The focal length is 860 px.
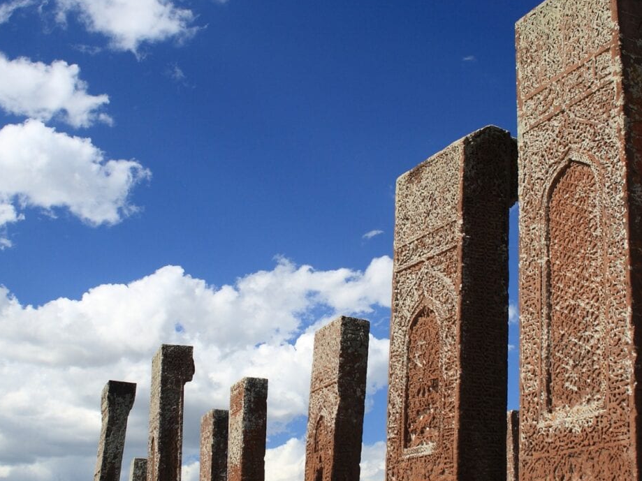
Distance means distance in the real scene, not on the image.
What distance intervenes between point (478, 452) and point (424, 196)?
231 cm

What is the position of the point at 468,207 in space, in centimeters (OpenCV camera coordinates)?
(120, -27, 706)

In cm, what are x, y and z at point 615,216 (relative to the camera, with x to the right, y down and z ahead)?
(180, -15, 529)

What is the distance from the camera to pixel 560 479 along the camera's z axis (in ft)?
17.2

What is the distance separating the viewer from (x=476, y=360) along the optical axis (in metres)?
6.73

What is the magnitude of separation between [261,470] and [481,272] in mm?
6199

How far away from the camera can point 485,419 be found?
6604 mm

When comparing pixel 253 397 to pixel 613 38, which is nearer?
pixel 613 38

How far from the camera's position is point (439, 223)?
7309mm

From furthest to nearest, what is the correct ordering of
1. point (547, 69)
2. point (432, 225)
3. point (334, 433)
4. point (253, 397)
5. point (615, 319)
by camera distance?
point (253, 397)
point (334, 433)
point (432, 225)
point (547, 69)
point (615, 319)

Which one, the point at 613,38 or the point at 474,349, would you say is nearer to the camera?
the point at 613,38

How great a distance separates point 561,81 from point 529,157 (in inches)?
22.3

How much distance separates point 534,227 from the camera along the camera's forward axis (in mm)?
5954

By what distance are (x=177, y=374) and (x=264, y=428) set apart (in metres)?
2.69

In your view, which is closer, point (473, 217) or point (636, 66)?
point (636, 66)

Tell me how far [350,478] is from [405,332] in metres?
2.28

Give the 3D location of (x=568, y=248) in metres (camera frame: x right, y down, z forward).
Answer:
(1.62, 0.06, 5.65)

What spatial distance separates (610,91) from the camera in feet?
18.3

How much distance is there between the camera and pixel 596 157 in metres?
5.59

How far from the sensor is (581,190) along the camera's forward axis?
568 centimetres

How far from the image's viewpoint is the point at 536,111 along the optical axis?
630 centimetres

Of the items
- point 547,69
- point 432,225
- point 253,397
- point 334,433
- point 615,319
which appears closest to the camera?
point 615,319

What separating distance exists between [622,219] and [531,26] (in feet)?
6.76
